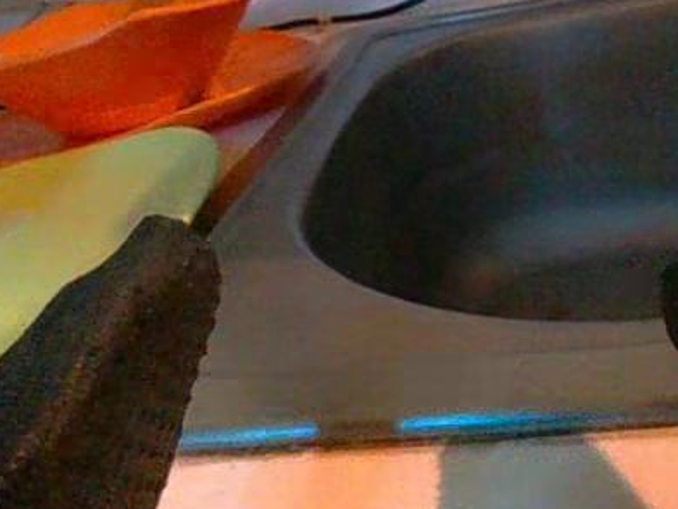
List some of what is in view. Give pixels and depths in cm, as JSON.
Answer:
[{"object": "sink", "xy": [628, 163], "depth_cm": 43.4}]

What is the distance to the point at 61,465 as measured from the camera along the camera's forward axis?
64 mm

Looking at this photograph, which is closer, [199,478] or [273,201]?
[199,478]

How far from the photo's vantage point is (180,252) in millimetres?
88

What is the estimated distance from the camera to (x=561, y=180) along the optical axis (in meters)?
0.446

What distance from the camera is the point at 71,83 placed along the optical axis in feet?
1.094

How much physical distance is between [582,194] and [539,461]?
0.366 meters

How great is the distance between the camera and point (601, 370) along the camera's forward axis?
0.123 m

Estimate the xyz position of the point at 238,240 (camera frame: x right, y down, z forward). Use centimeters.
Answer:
(-3.0, -0.5, 21.5)

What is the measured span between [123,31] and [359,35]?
7.48 inches

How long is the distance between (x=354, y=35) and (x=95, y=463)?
1.405ft

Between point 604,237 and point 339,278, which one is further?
point 604,237

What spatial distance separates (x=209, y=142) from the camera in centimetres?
26.8

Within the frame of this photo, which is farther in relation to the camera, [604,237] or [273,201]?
[604,237]

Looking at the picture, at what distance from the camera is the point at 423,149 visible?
0.400 metres

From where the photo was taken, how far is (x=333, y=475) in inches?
4.95

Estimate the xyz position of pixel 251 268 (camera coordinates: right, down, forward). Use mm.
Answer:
(-24, 4, 197)
